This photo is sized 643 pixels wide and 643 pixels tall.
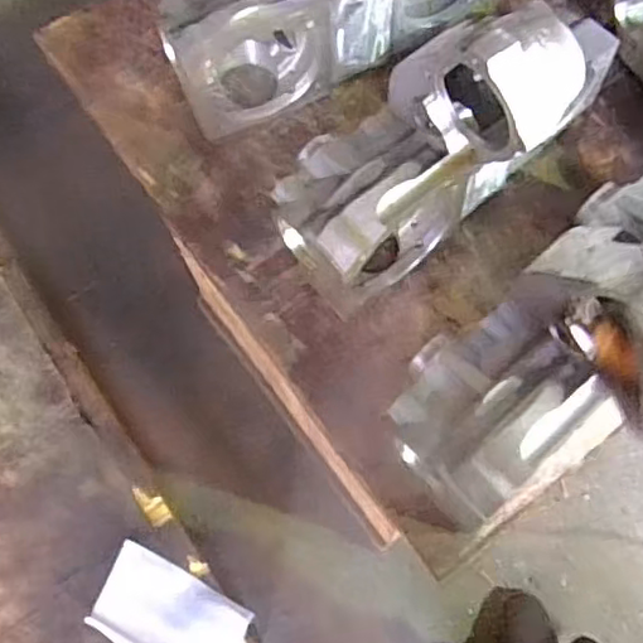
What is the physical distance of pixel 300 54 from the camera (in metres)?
1.088

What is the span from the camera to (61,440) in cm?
138.4

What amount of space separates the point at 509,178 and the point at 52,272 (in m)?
0.979

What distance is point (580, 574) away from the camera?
1.406 meters

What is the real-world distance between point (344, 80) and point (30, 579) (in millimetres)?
940

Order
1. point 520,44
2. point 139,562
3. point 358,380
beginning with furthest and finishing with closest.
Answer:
1. point 139,562
2. point 358,380
3. point 520,44

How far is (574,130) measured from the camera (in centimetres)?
111.5

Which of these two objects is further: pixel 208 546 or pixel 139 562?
pixel 208 546

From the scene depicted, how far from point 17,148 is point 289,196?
911mm

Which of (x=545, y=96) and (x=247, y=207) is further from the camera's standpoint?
(x=247, y=207)

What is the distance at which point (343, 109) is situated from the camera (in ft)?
3.691

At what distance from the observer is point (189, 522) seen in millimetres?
1506

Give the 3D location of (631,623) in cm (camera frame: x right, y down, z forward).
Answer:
(53.8, 52.4, 138.4)

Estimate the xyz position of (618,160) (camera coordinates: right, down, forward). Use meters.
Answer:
(0.408, -0.221, 1.058)

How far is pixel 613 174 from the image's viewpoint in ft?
3.457

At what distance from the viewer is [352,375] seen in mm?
989

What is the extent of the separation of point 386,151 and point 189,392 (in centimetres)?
79.5

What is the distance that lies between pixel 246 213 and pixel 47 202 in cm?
72.5

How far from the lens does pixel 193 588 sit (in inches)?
50.17

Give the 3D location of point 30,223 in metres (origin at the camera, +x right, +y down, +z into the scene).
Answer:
(-0.587, -0.198, 1.606)

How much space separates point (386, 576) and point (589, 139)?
803 millimetres

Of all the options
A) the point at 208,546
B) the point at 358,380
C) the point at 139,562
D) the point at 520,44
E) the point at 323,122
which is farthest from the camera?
the point at 208,546
